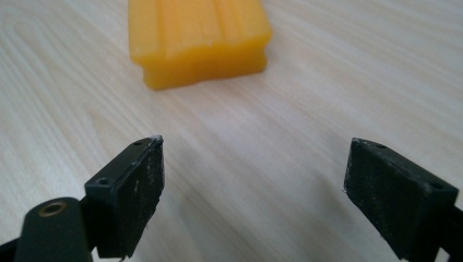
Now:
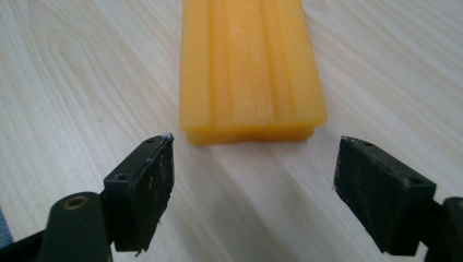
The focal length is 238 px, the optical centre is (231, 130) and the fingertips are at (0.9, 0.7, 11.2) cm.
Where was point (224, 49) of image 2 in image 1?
out of view
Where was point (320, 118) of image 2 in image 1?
[266, 33]
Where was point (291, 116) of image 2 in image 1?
[237, 33]
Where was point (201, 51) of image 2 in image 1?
out of view
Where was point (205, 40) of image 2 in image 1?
out of view
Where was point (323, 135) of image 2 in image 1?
[282, 67]
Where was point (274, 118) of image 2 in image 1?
[221, 36]
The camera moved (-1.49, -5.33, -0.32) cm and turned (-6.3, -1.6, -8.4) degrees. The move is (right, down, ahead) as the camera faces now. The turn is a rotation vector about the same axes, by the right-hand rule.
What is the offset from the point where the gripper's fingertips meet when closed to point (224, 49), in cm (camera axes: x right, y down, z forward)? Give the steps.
Same point in image 1: out of view, so can't triangulate
Estimated depth ~ 13.0 cm
Right of the camera = (x - centre x) * depth / focal length = (224 - 231) * 13.0 / 238 = -0.4 cm
Down from the camera = (y - centre y) * depth / focal length = (49 - 130) * 13.0 / 238 = -4.4 cm
Offset = (right, down, depth) - fingertips = (-0.4, -4.4, 13.0) - (0.9, 0.7, 11.2) = (-1.3, -5.1, 1.8) cm
Between the fingers? no
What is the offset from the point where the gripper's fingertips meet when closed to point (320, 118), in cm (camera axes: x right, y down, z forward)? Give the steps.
Same point in image 1: (266, 33)
Lens distortion: small
With the camera's turn undone = (266, 33) rotated by (6.3, 1.6, 8.4) degrees = (291, 8)
Parallax in y = 8 - 118 = -110 px
Pixels from centre = 8 - 130 = -122 px
Depth = (focal length * move down - pixels from centre * move ahead) / parallax = (238 * (-5.33) - (-122) * (-0.32)) / (-110) = (-1268.54 - 39.04) / (-110) = -1307.58 / (-110) = 11.9 cm
Right of the camera = (x - centre x) * depth / focal length = (320 - 231) * 11.9 / 238 = 4.5 cm
Down from the camera = (y - centre y) * depth / focal length = (118 - 130) * 11.9 / 238 = -0.6 cm
Offset = (right, down, depth) - fingertips = (4.5, -0.6, 11.9) - (0.9, 0.7, 11.2) = (3.6, -1.3, 0.7) cm
Between the fingers? maybe
